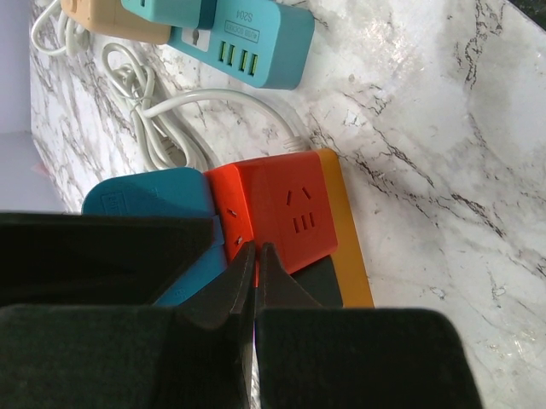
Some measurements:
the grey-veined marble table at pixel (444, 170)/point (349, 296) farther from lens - Point (349, 296).
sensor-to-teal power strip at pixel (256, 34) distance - 199 millimeters.
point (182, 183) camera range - 153 millimeters.
